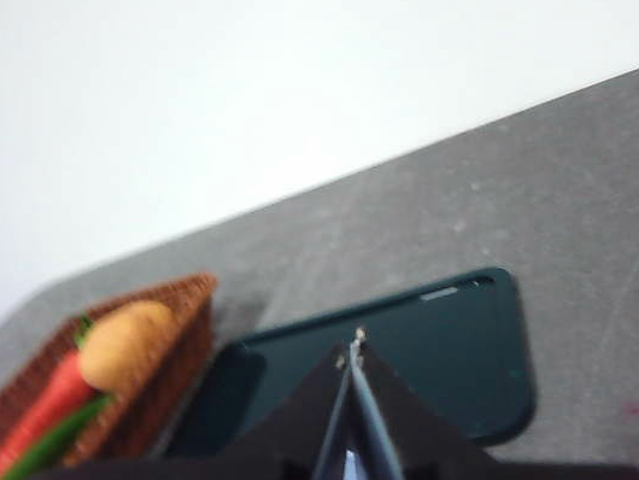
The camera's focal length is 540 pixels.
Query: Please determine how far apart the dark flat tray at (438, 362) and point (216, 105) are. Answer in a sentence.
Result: The actual distance between the dark flat tray at (438, 362) and point (216, 105) is close to 552 millimeters.
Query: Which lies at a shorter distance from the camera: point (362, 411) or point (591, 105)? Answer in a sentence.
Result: Point (362, 411) and point (591, 105) differ in depth, and the closer of them is point (362, 411).
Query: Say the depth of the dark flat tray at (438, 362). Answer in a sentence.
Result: Looking through the camera, the dark flat tray at (438, 362) is about 353 millimeters away.
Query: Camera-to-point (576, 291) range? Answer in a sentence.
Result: The depth at point (576, 291) is 351 millimeters.
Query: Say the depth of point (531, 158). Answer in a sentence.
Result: Point (531, 158) has a depth from the camera of 559 millimeters.
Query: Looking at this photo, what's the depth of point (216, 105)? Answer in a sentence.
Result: Point (216, 105) sits 779 millimeters from the camera.
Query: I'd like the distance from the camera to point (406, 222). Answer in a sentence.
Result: Looking through the camera, point (406, 222) is about 565 millimeters away.
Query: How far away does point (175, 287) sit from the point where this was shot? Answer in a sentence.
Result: Relative to the camera, point (175, 287) sits at a depth of 535 millimeters.
